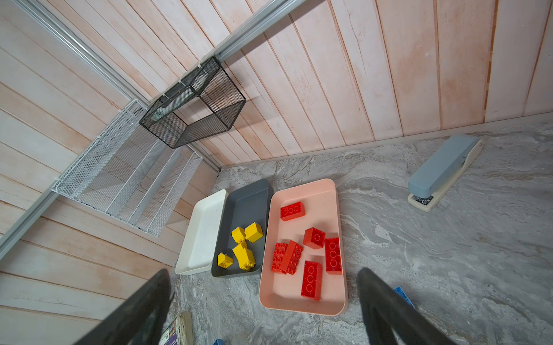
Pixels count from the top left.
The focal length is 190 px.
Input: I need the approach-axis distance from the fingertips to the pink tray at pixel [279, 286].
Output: 22.1 cm
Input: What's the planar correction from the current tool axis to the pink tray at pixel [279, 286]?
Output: 4.2 cm to the right; 34.0 cm down
